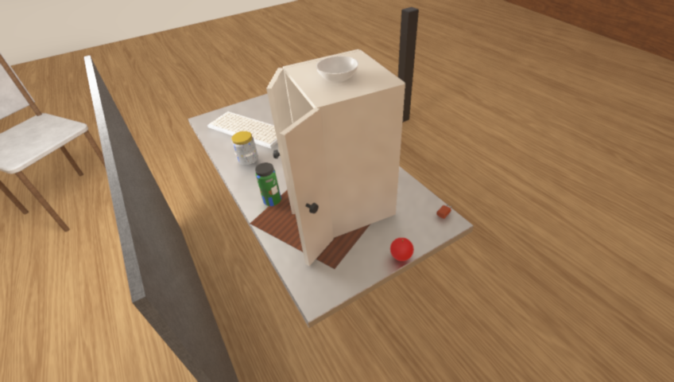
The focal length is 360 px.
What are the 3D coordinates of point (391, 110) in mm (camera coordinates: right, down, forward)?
(133, -197, 880)

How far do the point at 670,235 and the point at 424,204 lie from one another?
4.889 ft

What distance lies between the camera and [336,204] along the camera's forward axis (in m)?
1.007

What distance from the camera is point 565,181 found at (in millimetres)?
2095

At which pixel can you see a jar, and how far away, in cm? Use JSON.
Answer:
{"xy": [268, 184], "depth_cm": 113.6}

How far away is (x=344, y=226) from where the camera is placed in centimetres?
107.8

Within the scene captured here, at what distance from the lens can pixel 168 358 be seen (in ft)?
4.816

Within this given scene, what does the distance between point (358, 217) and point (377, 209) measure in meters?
0.062

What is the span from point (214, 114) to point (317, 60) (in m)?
0.875

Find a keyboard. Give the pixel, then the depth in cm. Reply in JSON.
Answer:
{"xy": [244, 122], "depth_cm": 158.7}

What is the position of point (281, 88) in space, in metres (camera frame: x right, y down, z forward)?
(-0.146, -0.271, 0.954)

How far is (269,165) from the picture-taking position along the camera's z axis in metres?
1.135

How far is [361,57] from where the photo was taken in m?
0.978

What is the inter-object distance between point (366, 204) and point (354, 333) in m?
0.706

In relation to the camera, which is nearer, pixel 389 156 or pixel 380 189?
pixel 389 156

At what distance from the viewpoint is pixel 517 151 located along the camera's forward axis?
2331mm

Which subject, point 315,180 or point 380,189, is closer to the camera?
point 315,180

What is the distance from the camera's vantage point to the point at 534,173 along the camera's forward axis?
2167mm

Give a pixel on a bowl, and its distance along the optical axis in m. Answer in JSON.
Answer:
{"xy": [337, 67], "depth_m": 0.913}

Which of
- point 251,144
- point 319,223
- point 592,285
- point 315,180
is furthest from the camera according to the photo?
point 592,285
